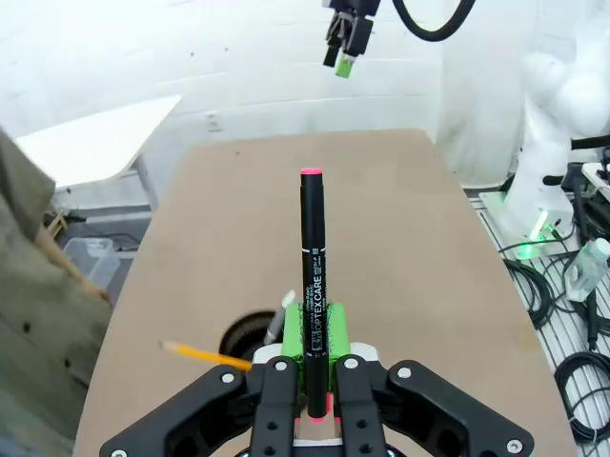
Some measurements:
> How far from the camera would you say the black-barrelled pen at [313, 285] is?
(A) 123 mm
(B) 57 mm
(A) 123 mm
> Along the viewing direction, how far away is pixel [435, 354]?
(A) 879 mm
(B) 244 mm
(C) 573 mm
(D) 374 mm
(D) 374 mm
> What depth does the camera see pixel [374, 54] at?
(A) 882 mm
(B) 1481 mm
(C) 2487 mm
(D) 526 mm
(B) 1481 mm
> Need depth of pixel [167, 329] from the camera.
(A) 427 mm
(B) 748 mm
(A) 427 mm
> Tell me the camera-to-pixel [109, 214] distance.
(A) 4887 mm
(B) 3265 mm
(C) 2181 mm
(C) 2181 mm
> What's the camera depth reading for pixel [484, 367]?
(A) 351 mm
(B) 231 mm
(A) 351 mm
